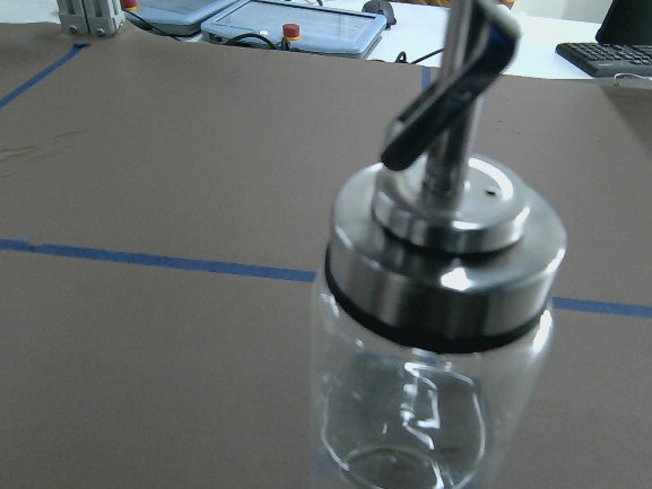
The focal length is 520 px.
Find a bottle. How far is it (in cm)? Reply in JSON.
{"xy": [433, 316], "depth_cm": 10.8}
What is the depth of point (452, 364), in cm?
11.8
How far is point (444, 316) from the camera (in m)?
0.11
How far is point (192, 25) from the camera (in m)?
0.93
